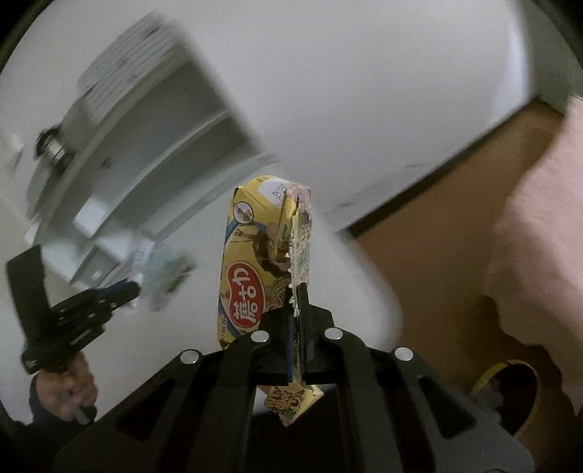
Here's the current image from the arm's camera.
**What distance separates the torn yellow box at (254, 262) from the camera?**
12.7 centimeters

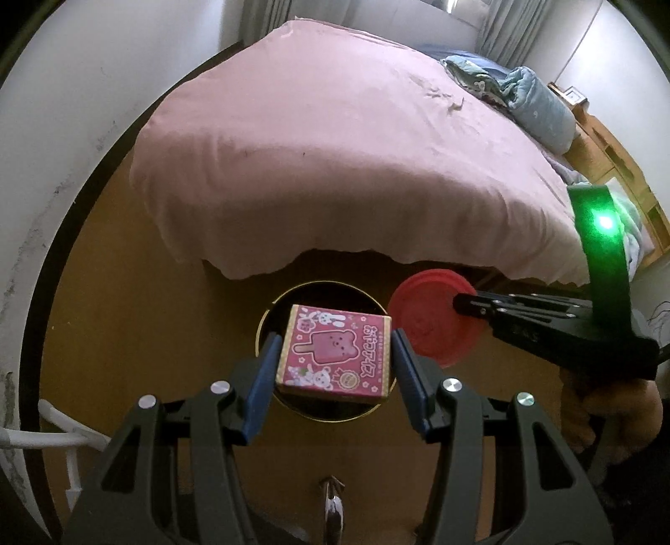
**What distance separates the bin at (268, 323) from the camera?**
39.8 centimeters

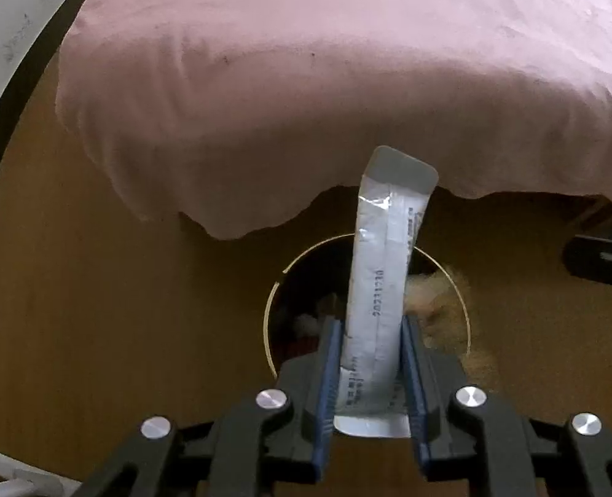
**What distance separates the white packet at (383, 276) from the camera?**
12.7 centimeters

